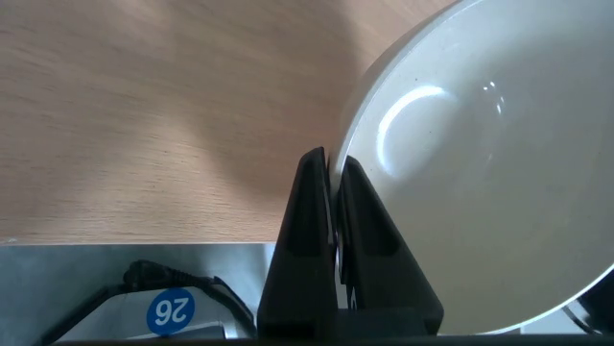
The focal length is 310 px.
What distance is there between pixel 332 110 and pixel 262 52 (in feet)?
0.198

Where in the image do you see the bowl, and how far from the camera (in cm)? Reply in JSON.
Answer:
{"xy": [480, 173], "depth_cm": 19.9}

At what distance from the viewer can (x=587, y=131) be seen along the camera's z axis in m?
0.172

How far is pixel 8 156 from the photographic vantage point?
101 millimetres

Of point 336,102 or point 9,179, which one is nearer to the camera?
point 9,179

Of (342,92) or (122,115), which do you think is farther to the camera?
(342,92)

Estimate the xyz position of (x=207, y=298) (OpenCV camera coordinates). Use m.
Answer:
(-0.219, 0.267, 0.699)

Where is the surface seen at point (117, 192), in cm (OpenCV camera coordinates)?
(-7.3, 0.5, 12.1)

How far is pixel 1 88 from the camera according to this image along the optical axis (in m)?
0.102

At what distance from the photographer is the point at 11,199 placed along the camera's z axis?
0.101 meters

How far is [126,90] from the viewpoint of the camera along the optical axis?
0.126 m

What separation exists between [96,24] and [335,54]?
14.4 cm

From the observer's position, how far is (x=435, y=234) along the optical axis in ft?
0.643

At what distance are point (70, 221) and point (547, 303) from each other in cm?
23.2

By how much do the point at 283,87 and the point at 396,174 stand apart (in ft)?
0.278

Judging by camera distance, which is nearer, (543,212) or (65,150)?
(65,150)

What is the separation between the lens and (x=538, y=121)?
0.600 feet

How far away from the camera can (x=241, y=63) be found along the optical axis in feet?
0.541
